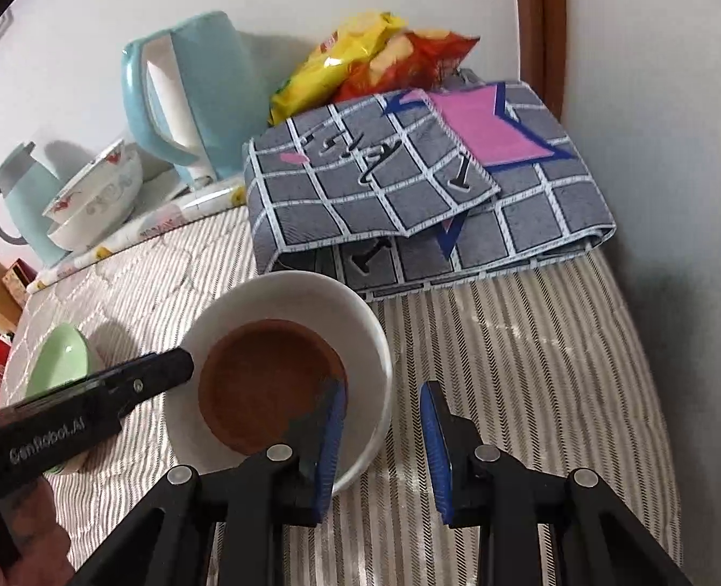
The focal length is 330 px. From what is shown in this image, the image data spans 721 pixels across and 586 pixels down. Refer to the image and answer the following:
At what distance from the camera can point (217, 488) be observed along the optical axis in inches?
2.65

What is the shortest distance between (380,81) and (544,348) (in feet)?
0.801

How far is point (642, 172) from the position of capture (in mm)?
241

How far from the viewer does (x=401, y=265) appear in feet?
0.738

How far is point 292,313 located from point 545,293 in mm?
161

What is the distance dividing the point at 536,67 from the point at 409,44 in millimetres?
253

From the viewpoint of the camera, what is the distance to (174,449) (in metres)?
0.132

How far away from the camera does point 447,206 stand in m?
0.211

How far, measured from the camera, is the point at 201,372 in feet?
0.524

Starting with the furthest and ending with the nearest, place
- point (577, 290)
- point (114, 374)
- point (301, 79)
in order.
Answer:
point (301, 79), point (577, 290), point (114, 374)

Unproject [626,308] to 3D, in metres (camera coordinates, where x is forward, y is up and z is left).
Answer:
(0.179, -0.009, -0.186)

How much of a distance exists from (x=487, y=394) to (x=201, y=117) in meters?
0.357

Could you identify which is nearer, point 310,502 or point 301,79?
point 310,502

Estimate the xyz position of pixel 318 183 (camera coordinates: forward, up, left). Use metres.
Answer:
(0.233, 0.080, 0.031)

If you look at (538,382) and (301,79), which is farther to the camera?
(301,79)

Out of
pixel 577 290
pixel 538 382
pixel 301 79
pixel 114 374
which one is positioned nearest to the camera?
pixel 114 374

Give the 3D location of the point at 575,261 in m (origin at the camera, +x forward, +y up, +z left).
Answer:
(0.204, 0.024, -0.156)

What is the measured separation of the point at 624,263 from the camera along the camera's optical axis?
1.031ft

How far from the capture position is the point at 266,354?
16.0 centimetres

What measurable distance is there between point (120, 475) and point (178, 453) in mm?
140

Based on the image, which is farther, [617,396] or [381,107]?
[381,107]

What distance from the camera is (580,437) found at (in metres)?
0.142

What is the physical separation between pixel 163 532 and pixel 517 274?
23.1 centimetres
